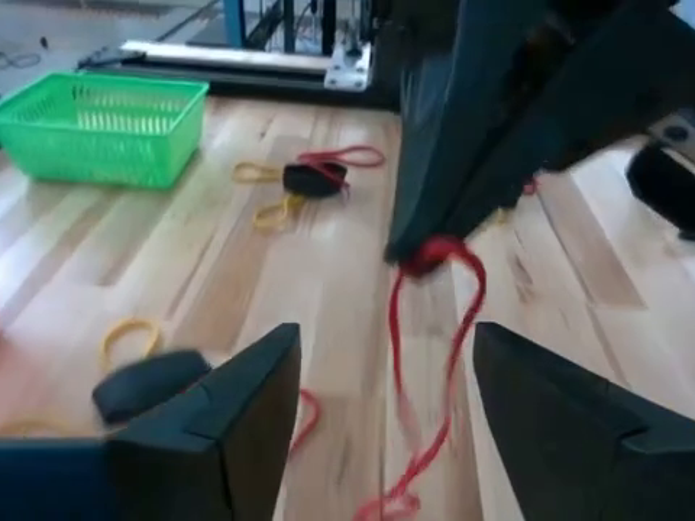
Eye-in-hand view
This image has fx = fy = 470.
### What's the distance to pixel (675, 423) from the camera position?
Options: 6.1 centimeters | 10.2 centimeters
6.1 centimeters

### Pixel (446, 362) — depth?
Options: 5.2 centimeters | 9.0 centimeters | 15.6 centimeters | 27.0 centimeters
27.0 centimeters

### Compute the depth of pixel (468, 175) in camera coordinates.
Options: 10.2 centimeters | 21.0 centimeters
10.2 centimeters

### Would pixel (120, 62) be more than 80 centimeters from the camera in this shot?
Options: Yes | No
No

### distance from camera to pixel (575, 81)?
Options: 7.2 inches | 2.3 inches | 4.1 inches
4.1 inches

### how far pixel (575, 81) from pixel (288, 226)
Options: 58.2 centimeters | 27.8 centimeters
27.8 centimeters

